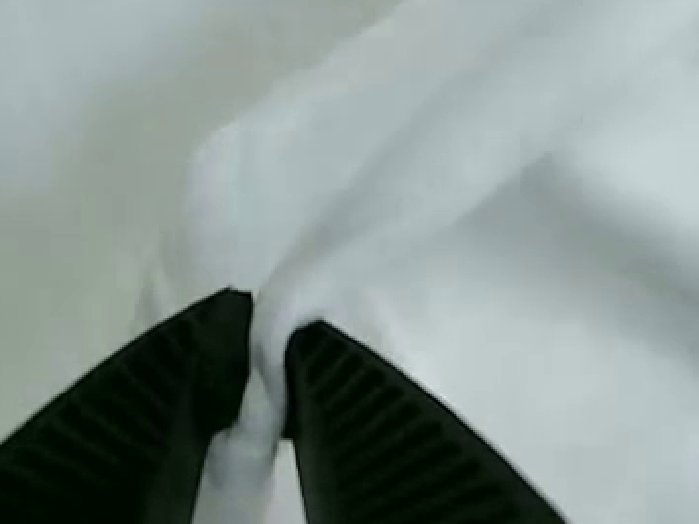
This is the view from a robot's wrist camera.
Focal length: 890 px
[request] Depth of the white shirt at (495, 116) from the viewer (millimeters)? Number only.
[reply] 168
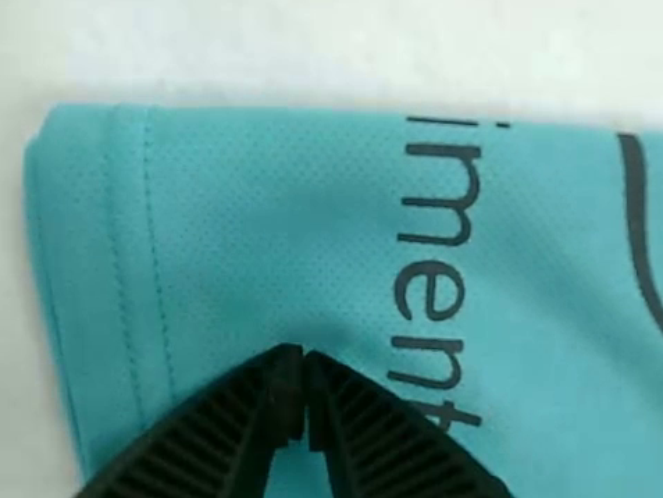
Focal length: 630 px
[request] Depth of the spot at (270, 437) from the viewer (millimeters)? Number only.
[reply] 112
